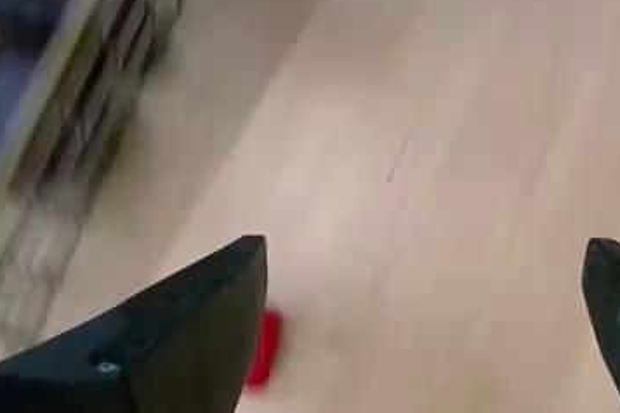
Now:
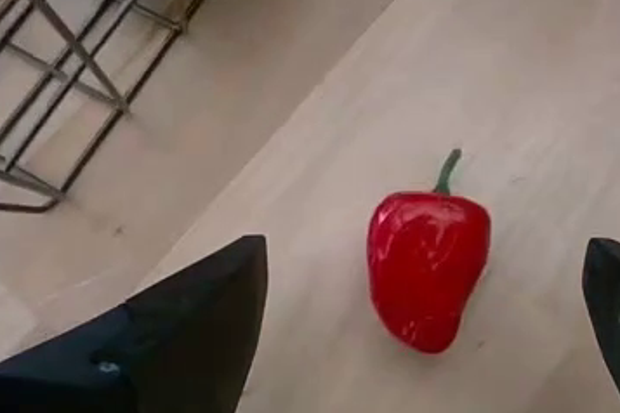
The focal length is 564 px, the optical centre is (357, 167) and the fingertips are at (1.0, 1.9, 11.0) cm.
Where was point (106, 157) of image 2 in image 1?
[54, 317]
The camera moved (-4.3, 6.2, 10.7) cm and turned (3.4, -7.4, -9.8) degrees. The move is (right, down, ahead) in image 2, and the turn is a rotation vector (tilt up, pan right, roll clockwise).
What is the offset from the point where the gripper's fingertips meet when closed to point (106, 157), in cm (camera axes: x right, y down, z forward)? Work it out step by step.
In image 1: (54, 317)
Lens distortion: small
Without the rotation = (54, 317) rotated by (-3.4, 7.4, 9.8) degrees = (116, 297)
Shift in y = 297 - 157 = 140 px
Pixels from centre = 297 - 167 = 130 px
Depth = (focal length * move down - pixels from centre * move ahead) / shift = (564 * 6.2 - 130 * 10.7) / 140 = (3496.8 - 1391) / 140 = 2105.8 / 140 = 15.0 cm
Right of the camera = (x - centre x) * depth / focal length = (106 - 357) * 15.0 / 564 = -6.7 cm
Down from the camera = (y - centre y) * depth / focal length = (157 - 167) * 15.0 / 564 = -0.3 cm
From the fingertips = (right, down, depth) - fingertips = (-6.7, -0.3, 15.0) - (1.0, 1.9, 11.0) = (-7.7, -2.2, 4.0) cm
Between the fingers? no
